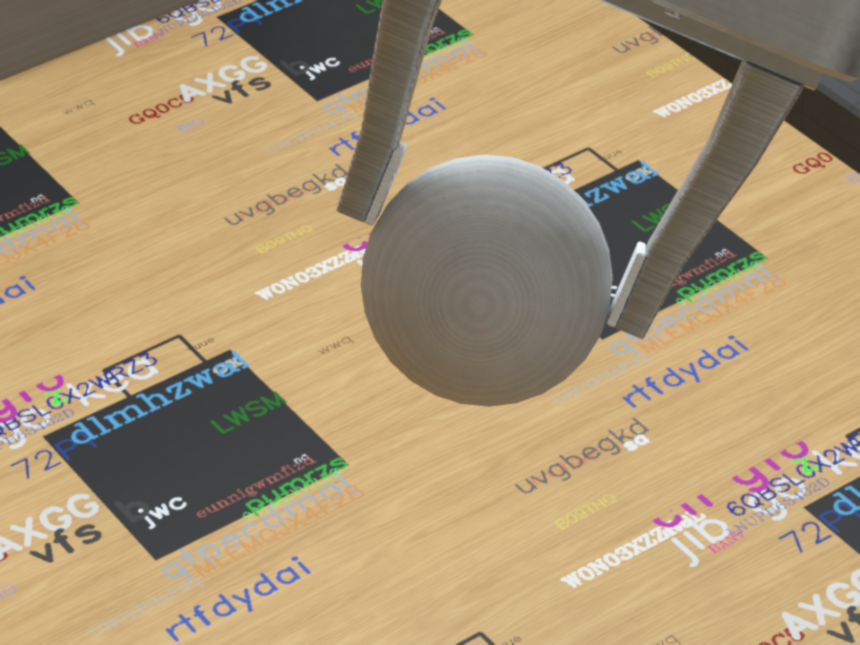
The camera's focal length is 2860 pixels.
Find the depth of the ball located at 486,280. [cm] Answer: approximately 73 centimeters
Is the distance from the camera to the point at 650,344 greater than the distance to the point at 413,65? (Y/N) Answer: Y
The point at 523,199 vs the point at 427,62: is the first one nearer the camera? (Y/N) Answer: Y
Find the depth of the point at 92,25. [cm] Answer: approximately 248 centimeters
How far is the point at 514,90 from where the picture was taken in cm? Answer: approximately 242 centimeters
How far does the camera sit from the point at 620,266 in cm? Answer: approximately 223 centimeters
